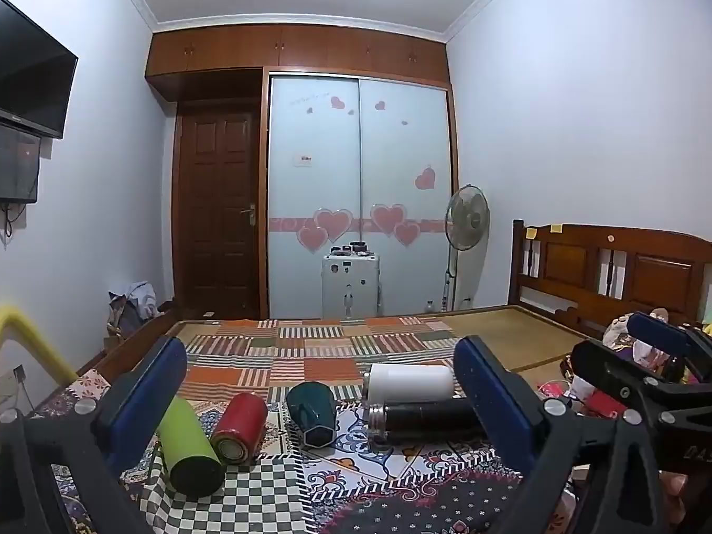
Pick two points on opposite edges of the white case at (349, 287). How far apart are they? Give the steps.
Real size: about 36.2 cm
Edges: (322, 287), (378, 287)
Size in the image = 378 - 322 = 56 px
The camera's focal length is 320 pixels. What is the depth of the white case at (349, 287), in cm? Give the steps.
Depth = focal length * real size / size in the image = 320 * 36.2 / 56 = 206.9 cm
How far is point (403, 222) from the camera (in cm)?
241.6
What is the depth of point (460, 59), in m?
2.10
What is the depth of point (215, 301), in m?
2.92
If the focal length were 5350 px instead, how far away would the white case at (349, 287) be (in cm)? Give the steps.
Depth = focal length * real size / size in the image = 5350 * 36.2 / 56 = 3458.4 cm
